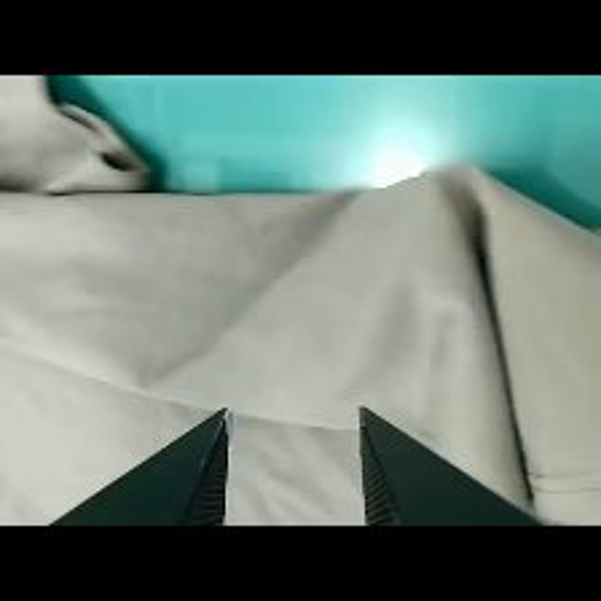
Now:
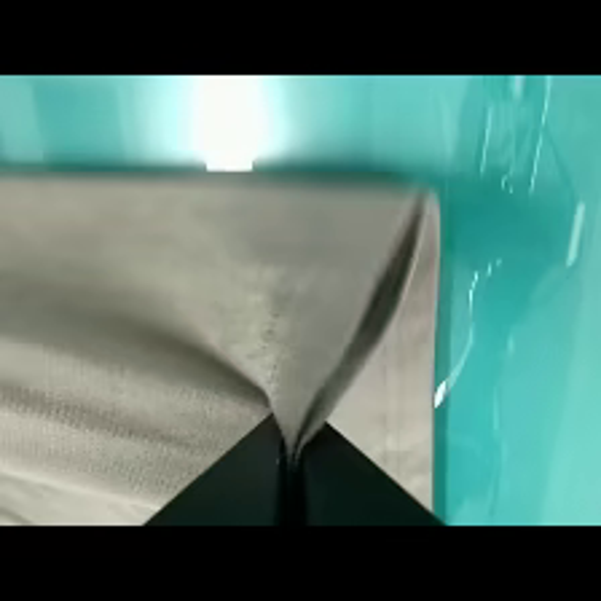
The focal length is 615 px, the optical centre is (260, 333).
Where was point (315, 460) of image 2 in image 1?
on the gripper
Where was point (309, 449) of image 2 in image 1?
on the gripper
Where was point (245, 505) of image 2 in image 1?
on the gripper
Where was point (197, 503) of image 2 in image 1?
on the gripper
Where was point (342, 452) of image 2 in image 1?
on the gripper
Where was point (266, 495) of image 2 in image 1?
on the gripper
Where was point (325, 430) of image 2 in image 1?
on the gripper
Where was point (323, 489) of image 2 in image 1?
on the gripper
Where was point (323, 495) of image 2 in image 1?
on the gripper
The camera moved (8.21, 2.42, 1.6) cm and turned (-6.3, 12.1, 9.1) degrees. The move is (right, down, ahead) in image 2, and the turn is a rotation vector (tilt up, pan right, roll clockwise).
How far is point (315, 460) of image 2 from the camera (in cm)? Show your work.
Same point in image 1: it moves with the camera, so can't triangulate
Depth by eye ≈ 13.1 cm
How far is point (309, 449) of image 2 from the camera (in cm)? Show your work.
Same point in image 1: it moves with the camera, so can't triangulate
Depth by eye ≈ 13.6 cm
